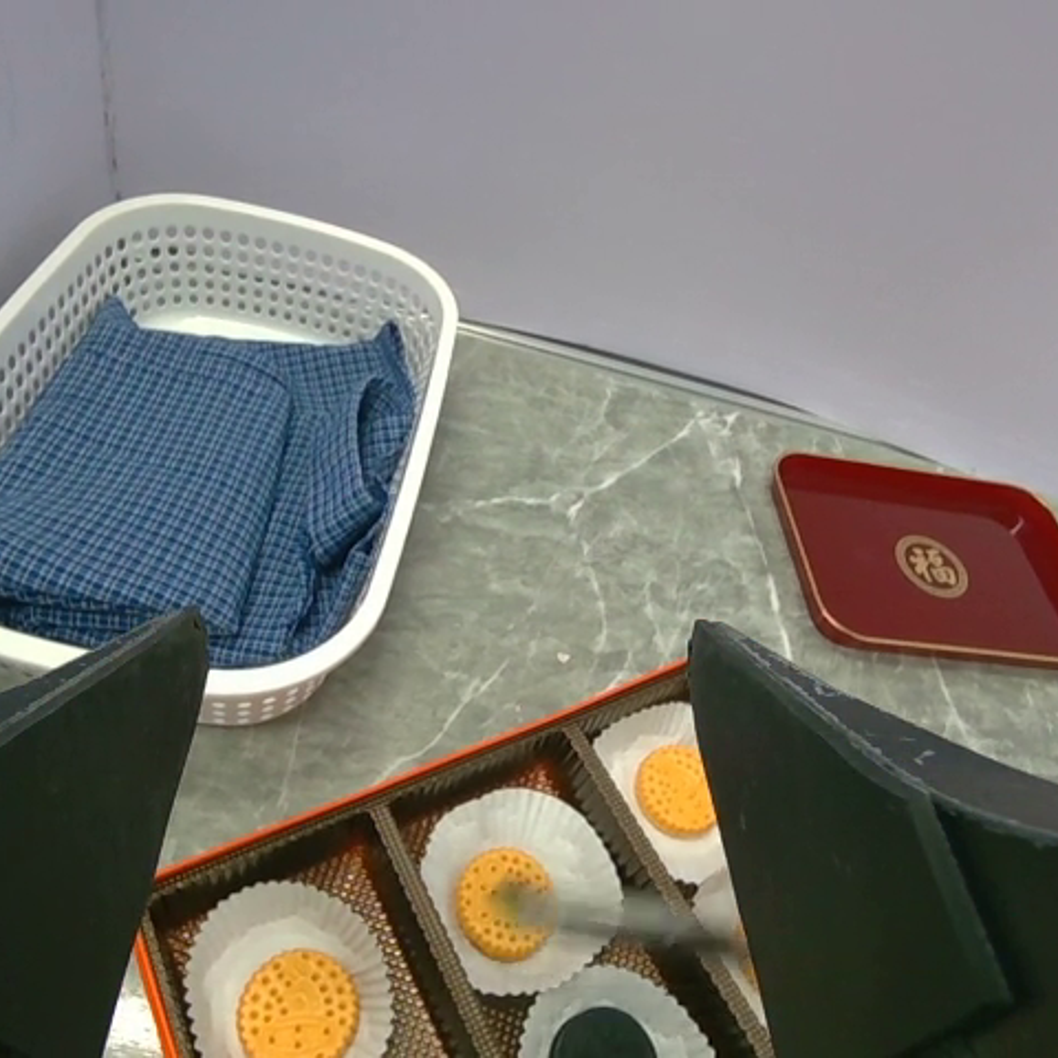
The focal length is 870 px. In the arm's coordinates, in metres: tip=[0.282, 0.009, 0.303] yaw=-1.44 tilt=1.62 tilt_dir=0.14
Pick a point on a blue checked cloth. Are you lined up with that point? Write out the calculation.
Blue checked cloth: at (210, 474)
Where the gripper would land if lowered straight down: (313, 1017)
Gap right in the picture: about -0.095 m
Gap up in the picture: about 0.253 m
Picture right, in the arm's axes = (cos(yaw), sin(yaw)) = (cos(-1.44), sin(-1.44)) = (0.130, -0.991)
Picture up, in the arm's axes = (-sin(yaw), cos(yaw)) = (0.991, 0.130)
Move = gap right * picture right + gap up * picture up = -0.095 * (0.130, -0.991) + 0.253 * (0.991, 0.130) = (0.238, 0.127) m
Goal = tip + move = (0.282, 0.009) + (0.238, 0.127) = (0.520, 0.136) m
Length of the move = sqrt(0.238^2 + 0.127^2) = 0.270 m
Lined up (within 0.02 m)? 0.270 >= 0.02, so no
